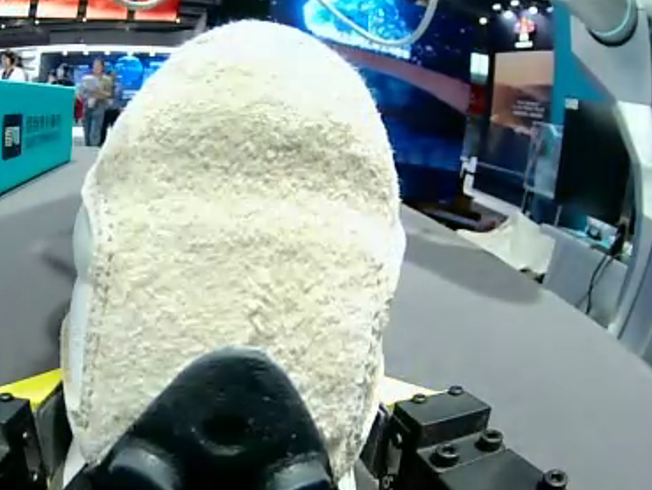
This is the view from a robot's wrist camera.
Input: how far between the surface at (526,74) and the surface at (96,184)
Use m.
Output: 6.07 m
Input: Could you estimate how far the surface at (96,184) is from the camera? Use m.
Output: 0.07 m
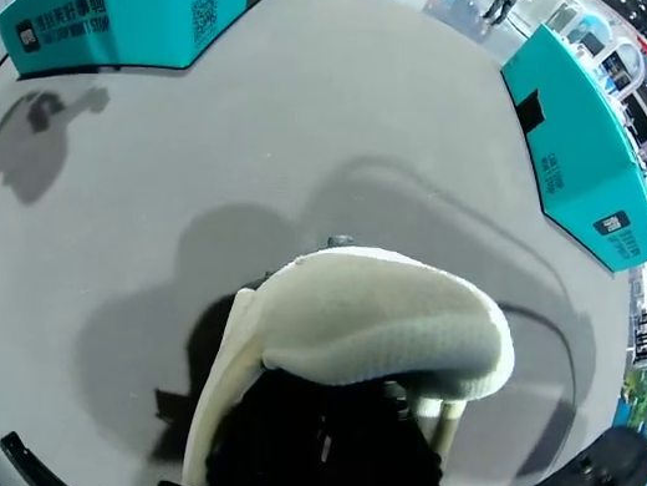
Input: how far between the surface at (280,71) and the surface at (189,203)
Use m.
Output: 0.14 m
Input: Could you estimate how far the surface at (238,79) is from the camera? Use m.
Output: 0.18 m
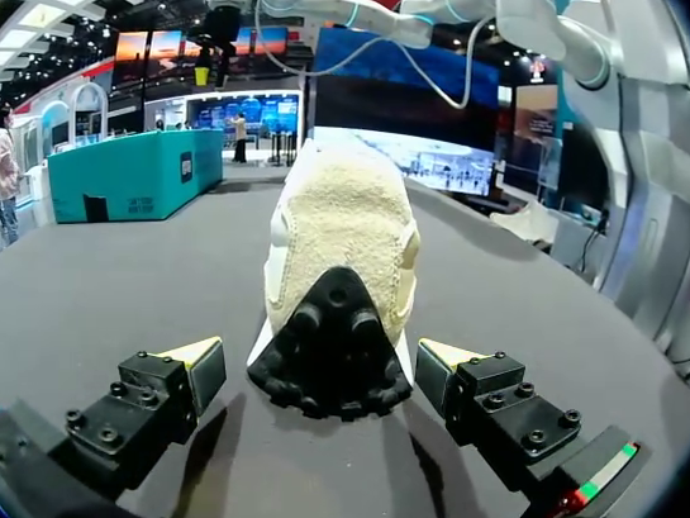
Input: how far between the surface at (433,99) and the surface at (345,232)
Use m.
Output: 2.69 m
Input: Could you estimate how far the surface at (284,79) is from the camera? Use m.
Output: 4.85 m
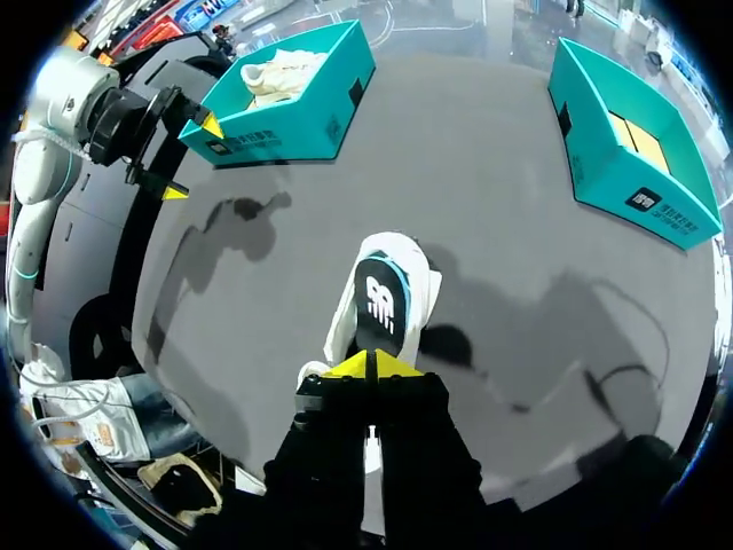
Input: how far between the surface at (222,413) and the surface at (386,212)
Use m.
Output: 0.47 m
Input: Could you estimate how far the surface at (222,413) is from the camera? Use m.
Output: 0.33 m
